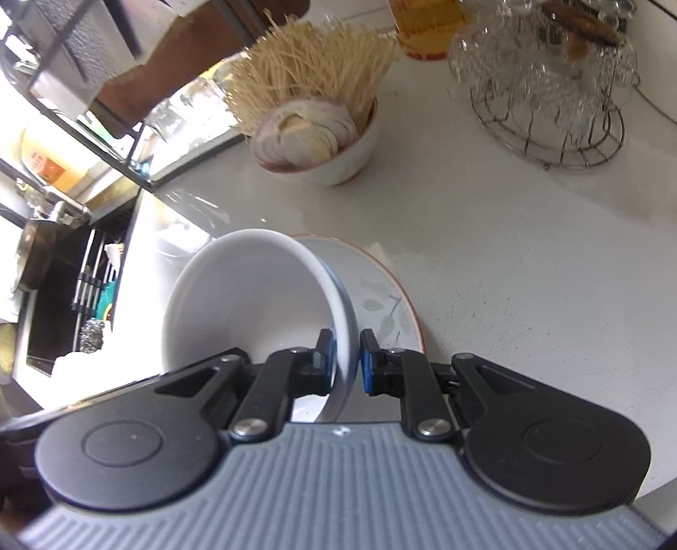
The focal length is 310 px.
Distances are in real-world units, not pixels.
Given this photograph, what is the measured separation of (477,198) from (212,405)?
0.244 metres

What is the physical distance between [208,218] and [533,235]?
343 millimetres

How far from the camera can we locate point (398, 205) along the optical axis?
26.5 centimetres

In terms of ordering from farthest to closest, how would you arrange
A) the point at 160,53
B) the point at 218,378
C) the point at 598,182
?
the point at 160,53 → the point at 598,182 → the point at 218,378

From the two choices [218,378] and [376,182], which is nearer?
[218,378]

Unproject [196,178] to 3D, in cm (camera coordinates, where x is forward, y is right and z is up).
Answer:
(40.0, -20.9, 12.1)

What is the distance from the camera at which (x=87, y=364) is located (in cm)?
35.6

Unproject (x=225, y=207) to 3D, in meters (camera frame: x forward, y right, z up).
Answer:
(0.348, -0.139, 0.065)

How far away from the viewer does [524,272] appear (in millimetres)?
204

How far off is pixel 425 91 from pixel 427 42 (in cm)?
8.1

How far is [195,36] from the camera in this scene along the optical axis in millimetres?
287

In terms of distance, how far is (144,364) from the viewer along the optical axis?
0.998ft

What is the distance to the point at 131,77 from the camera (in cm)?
31.2

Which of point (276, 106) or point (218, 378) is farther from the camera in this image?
point (276, 106)

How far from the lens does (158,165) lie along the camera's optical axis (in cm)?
43.6

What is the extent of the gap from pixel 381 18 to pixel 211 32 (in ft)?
0.802

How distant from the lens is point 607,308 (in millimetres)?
168

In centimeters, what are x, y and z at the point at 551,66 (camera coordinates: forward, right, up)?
(15.1, 14.7, 13.8)

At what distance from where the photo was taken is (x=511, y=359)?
186 millimetres

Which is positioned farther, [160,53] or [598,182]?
[160,53]

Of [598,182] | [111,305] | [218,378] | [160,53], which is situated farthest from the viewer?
[111,305]

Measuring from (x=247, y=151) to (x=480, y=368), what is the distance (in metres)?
0.380

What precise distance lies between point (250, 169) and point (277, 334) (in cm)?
25.0
